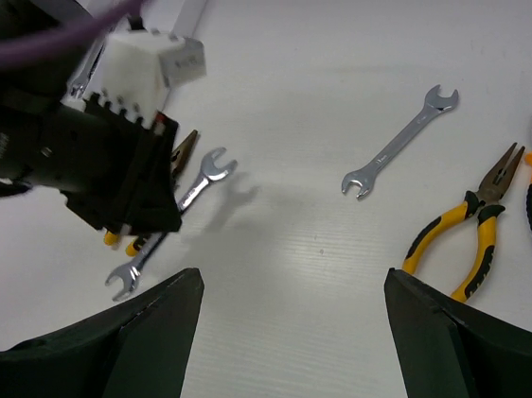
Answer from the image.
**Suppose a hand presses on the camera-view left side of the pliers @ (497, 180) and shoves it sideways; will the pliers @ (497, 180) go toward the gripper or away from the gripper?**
Away from the gripper.

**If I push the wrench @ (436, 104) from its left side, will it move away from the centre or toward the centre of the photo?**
Away from the centre.

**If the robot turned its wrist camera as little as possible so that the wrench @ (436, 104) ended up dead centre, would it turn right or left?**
Right.

